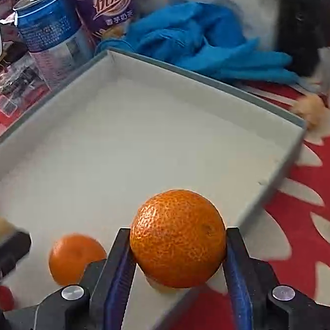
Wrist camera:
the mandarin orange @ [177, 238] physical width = 3.5 centimetres.
